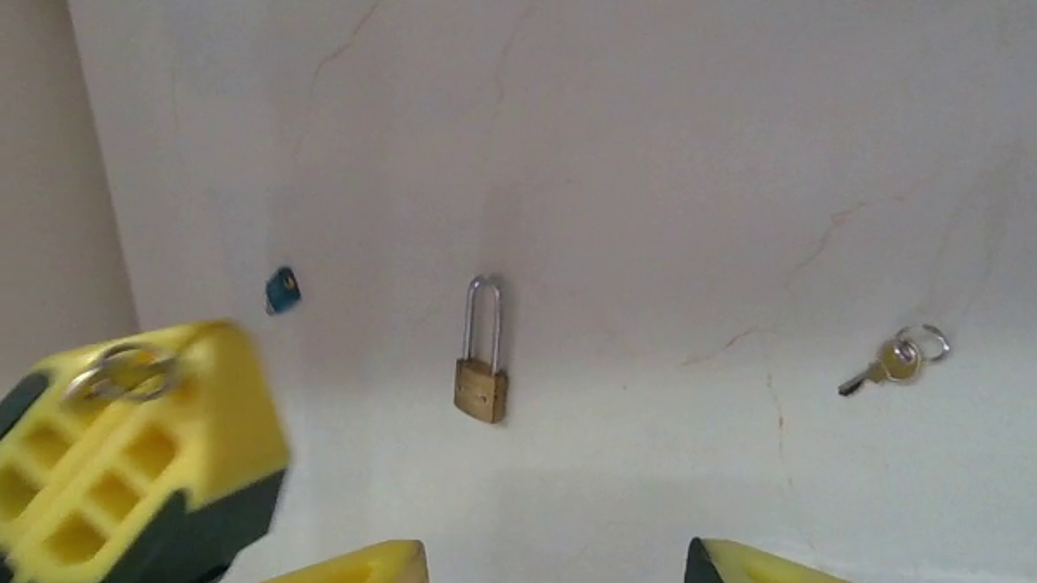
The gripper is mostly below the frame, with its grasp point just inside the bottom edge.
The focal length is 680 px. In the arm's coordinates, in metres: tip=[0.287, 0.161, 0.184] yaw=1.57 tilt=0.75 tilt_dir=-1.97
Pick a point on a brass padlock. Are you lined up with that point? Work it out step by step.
Brass padlock: at (481, 357)
Going straight down, the gripper lands at: (897, 354)
Gap right in the image ≈ -0.198 m
Gap up in the image ≈ -0.033 m
Image right, in the arm's axes = (cos(yaw), sin(yaw)) = (cos(1.57), sin(1.57)) = (0.001, 1.000)
Image up, in the arm's axes = (-sin(yaw), cos(yaw)) = (-1.000, 0.001)
Move = gap right × image right + gap up × image up = -0.198 × (0.001, 1.000) + (-0.033) × (-1.000, 0.001) = (0.033, -0.198) m
Goal = tip + move = (0.287, 0.161) + (0.033, -0.198) = (0.320, -0.037) m
Length of the move = √(0.033² + (-0.198)²) = 0.201 m
Lined up (within 0.02 m)? 0.201 ≥ 0.02, so no
